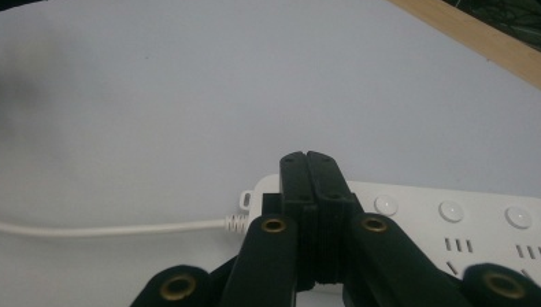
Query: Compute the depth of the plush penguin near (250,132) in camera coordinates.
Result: not in view
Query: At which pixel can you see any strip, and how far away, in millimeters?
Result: (462,230), 182 mm
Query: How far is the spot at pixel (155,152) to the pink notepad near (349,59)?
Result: no pink notepad visible
